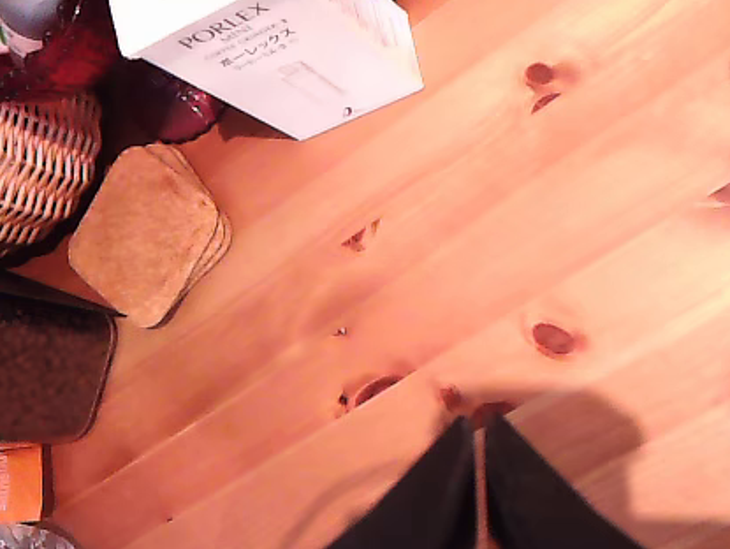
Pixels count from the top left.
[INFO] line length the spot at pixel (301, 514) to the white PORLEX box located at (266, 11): 28.5cm
